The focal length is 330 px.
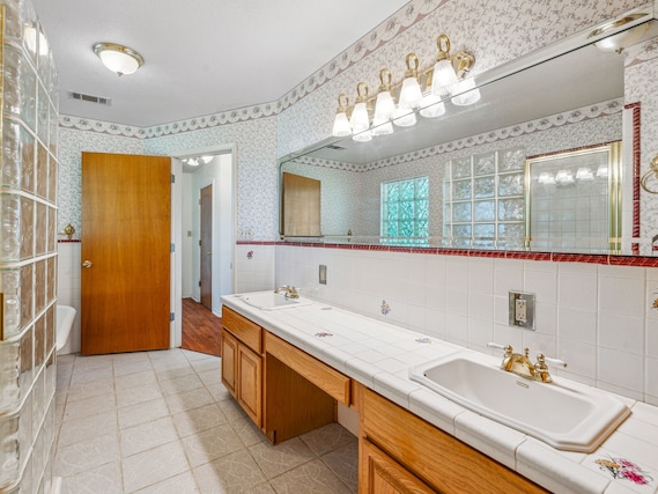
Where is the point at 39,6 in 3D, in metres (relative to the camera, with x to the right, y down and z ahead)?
(-1.59, -1.32, 1.84)

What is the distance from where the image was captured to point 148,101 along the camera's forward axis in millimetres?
3084

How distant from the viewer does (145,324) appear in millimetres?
3481

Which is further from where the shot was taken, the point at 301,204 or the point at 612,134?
the point at 301,204

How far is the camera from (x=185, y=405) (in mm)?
2388

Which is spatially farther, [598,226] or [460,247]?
[460,247]

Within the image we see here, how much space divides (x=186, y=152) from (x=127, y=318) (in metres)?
1.82

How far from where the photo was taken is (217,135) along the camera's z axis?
3.32m

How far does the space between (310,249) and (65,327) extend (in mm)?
2116

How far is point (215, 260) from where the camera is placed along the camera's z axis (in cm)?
485

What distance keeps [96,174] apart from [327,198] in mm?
2519

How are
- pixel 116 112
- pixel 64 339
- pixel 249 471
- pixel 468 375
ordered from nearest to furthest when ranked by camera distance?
pixel 468 375 < pixel 249 471 < pixel 64 339 < pixel 116 112

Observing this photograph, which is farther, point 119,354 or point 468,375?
point 119,354

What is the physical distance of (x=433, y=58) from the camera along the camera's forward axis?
163cm

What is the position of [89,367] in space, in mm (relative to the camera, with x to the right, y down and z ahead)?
(-2183, 1095, 3048)

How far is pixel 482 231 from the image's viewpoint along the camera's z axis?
1361mm

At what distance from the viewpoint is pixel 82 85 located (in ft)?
9.18

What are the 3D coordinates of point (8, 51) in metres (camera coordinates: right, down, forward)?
(-0.77, -0.47, 0.81)

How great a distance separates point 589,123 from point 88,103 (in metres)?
3.84

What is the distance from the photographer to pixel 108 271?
11.0ft

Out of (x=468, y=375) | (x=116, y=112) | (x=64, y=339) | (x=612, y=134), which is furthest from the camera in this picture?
(x=116, y=112)

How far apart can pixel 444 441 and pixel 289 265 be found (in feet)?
6.61

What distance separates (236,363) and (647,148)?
7.27 ft
